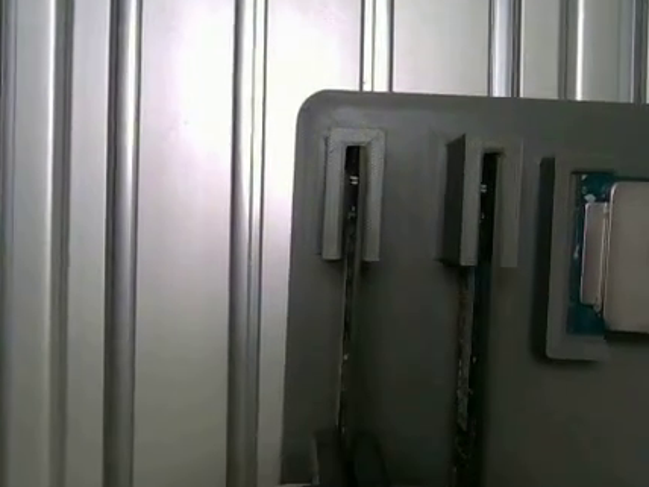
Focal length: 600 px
How far is point column 293, row 222 to the slim upright ram at column 344, row 311? A rough figure will do. Say it as you would aloud.
Three centimetres
Distance of point column 140, row 70 from the lens? A rough figure will do. Say it as you would aloud.
Nineteen centimetres
Point to a grey slotted tray.
column 413, row 357
